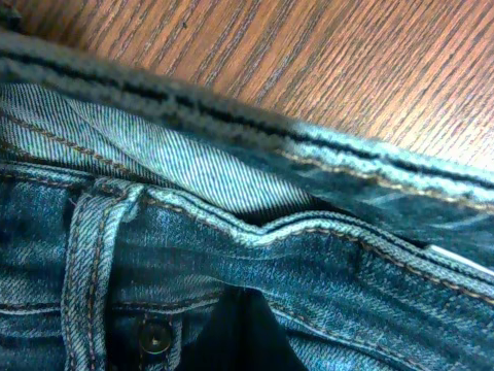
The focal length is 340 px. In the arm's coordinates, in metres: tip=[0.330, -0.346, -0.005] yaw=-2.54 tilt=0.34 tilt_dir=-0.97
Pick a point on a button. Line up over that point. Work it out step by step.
Button: pixel (155, 336)
Going straight down, the gripper lands at: (240, 299)
Offset right in the picture ≈ -0.026 m
Offset up in the picture ≈ -0.011 m
Picture right, in the arm's axes = (cos(yaw), sin(yaw)) = (cos(-2.54), sin(-2.54)) = (-0.824, -0.566)
Picture up, in the arm's axes = (-sin(yaw), cos(yaw)) = (0.566, -0.824)
Move = offset right × picture right + offset up × picture up = -0.026 × (-0.824, -0.566) + (-0.011) × (0.566, -0.824) = (0.015, 0.024) m
Goal = tip + move = (0.330, -0.346) + (0.015, 0.024) = (0.345, -0.322) m
Distance to move = √(0.015² + 0.024²) = 0.028 m
Lined up to begin with (within 0.02 m)? 0.028 ≥ 0.02, so no
